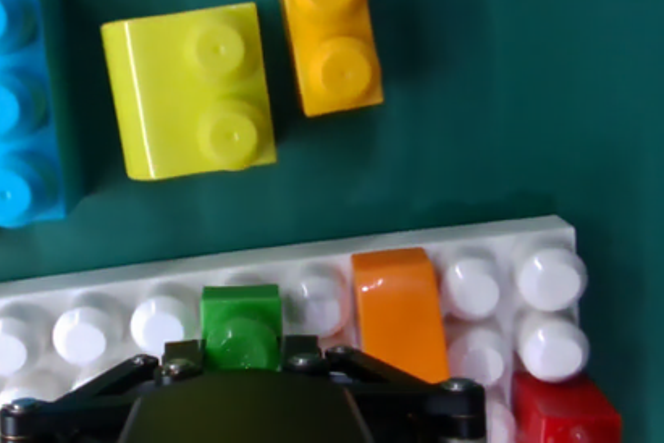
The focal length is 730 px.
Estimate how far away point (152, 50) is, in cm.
28.1
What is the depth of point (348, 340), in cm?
31.0
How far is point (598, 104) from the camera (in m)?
0.324
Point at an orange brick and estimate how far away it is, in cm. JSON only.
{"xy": [393, 274], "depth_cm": 29.5}
